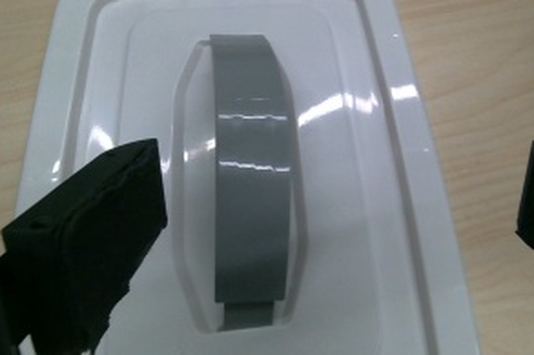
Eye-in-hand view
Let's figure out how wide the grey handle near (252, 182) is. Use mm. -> That'd be about 24 mm.
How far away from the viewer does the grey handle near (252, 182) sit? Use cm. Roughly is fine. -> Roughly 13 cm.
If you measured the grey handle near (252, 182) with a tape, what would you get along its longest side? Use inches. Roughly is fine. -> I'd put the grey handle near (252, 182) at 5 in.
